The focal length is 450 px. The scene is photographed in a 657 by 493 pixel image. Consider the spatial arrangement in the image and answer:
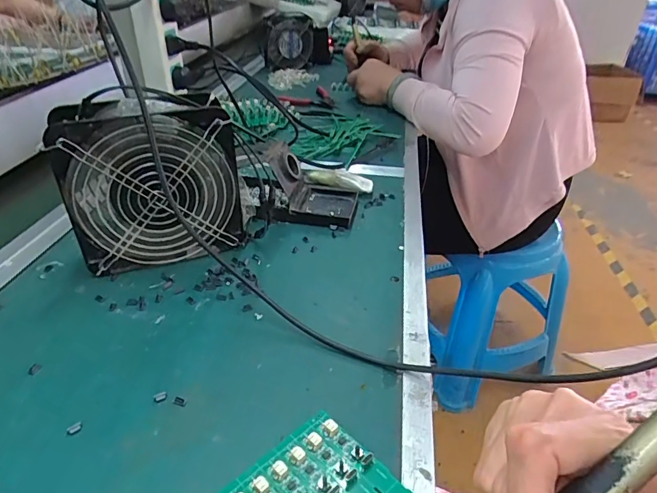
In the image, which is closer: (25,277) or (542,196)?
(25,277)

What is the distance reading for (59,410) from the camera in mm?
314

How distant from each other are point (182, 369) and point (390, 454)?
0.550ft

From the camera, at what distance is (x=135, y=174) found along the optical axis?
1.291 feet

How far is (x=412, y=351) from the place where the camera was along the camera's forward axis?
1.186 ft

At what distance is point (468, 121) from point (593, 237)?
5.281 feet

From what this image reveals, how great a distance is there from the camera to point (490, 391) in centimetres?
117.8

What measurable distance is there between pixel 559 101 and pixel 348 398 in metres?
0.785

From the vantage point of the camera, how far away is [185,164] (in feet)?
1.332

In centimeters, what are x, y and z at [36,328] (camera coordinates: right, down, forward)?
(-24.4, 6.9, 37.7)

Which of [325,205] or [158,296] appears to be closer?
[158,296]

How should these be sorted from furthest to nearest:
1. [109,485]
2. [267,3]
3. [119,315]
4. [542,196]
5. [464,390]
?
[267,3] > [464,390] > [542,196] > [119,315] > [109,485]

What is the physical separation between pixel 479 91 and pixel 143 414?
2.231 feet

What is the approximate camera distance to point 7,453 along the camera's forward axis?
288 mm

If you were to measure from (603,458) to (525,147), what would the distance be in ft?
2.574

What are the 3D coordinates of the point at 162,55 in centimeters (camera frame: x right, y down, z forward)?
(-21.0, -24.2, 57.1)

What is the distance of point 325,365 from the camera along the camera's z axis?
0.351 metres

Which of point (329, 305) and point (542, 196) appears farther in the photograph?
point (542, 196)

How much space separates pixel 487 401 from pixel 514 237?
472mm

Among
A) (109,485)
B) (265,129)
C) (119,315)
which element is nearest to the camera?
(109,485)

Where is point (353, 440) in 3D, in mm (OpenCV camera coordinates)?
(16, 126, 296)

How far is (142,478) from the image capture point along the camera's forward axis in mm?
276

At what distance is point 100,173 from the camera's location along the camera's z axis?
1.247ft
